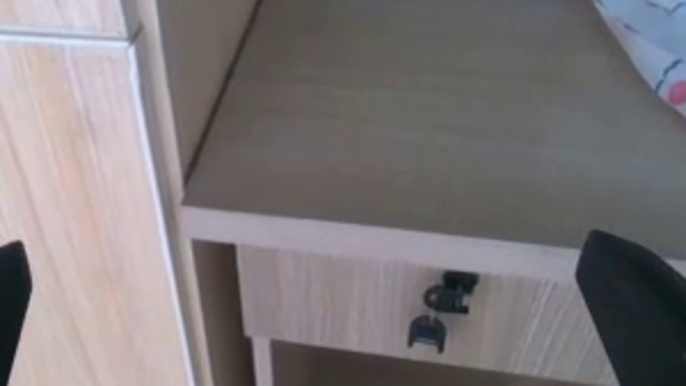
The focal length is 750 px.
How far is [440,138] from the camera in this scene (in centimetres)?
51.5

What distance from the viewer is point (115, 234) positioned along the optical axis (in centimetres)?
47.9

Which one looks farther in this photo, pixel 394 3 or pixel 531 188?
pixel 394 3

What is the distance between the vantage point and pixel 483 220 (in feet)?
1.51

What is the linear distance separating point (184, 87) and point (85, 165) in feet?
0.25

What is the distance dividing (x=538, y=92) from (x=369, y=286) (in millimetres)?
180

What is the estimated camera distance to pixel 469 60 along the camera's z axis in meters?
0.58

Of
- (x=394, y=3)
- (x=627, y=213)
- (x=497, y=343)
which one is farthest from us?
(x=394, y=3)

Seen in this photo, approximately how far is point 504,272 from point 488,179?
2.46 inches

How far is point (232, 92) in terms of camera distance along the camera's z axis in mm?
541

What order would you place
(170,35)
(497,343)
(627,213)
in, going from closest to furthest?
(170,35)
(627,213)
(497,343)

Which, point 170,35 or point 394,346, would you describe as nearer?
point 170,35

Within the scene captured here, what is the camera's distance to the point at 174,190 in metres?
0.47

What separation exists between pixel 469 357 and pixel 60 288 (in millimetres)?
301

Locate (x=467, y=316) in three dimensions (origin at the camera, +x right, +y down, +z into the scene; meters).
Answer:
(0.082, 0.083, 0.508)

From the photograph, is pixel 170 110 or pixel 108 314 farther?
pixel 108 314

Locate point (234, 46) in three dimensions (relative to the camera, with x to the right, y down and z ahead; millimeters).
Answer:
(-81, -106, 560)

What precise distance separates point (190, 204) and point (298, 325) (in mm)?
135

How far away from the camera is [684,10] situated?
1.669 feet

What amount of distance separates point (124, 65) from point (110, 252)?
0.496 feet

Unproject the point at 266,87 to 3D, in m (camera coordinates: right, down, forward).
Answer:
(-0.056, -0.074, 0.547)

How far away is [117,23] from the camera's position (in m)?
0.38

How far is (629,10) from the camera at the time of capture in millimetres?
542
